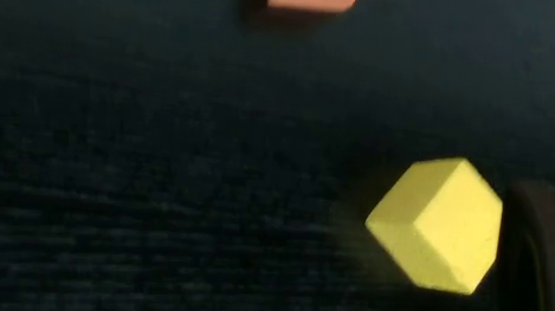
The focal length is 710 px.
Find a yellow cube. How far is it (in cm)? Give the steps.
Position in the image: (438, 219)
Edges: (398, 179), (488, 269)
Apparent size = sqrt((488 - 398)**2 + (269 - 179)**2) = 127 px
Actual size ~ 5.1 cm
Depth = focal length * actual size / apparent size = 710 * 5.1 / 127 = 28.5 cm
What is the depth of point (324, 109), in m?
0.30
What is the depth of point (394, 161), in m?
0.31
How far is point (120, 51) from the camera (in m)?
0.28
